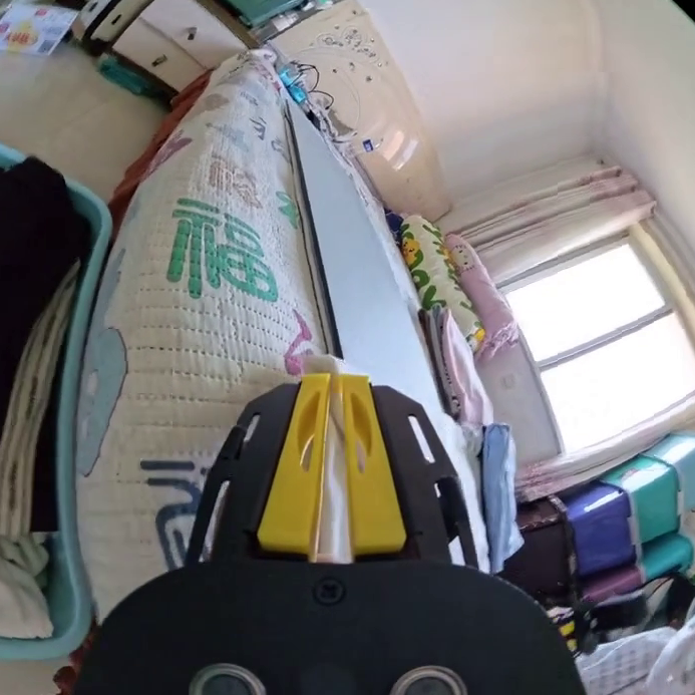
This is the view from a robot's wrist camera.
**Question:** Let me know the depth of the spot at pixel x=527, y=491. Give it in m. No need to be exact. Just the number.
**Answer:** 1.52

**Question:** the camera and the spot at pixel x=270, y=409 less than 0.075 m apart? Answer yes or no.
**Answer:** No.

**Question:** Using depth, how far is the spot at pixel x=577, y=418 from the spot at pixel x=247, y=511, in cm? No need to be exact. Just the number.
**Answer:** 263

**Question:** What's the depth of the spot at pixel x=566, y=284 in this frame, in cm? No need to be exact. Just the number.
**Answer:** 219

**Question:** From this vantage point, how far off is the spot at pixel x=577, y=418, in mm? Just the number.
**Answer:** 1802

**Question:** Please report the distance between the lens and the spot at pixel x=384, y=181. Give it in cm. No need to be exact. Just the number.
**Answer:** 228

